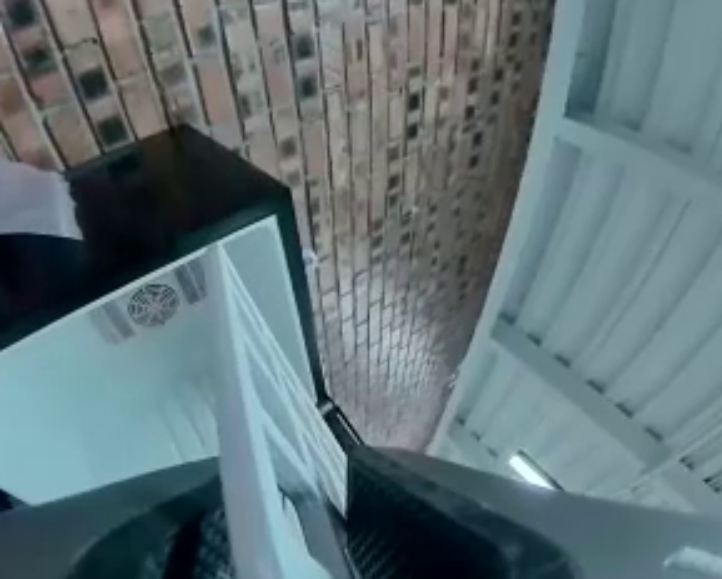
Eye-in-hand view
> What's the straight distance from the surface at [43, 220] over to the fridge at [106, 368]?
343 mm
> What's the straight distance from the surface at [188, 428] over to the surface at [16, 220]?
437 mm
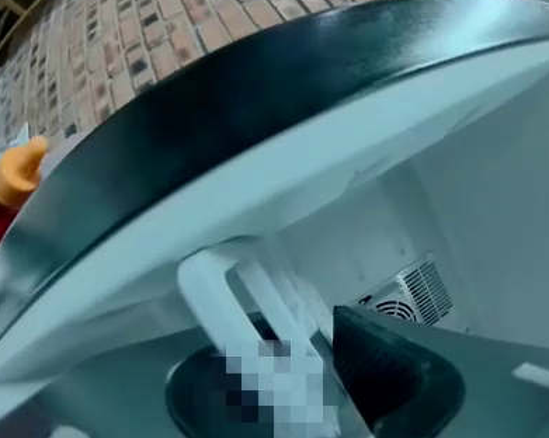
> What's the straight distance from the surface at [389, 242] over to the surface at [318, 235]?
88 mm
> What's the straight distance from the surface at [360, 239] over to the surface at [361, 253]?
17 mm
